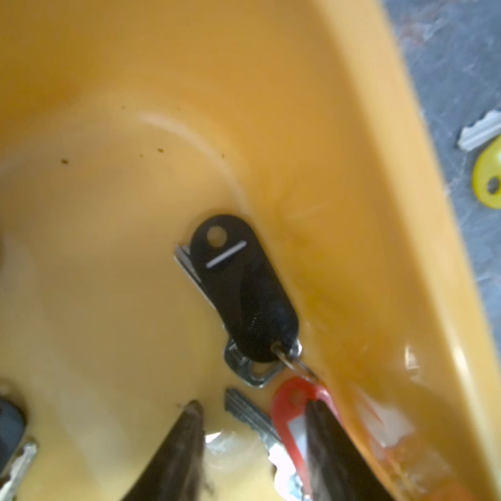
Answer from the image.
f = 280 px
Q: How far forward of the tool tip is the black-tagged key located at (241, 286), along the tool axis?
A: 14 mm
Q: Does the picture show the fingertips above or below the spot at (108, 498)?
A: above
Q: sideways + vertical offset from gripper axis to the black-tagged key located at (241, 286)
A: left 4 mm, up 38 mm
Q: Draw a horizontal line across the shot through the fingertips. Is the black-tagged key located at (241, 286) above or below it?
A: above
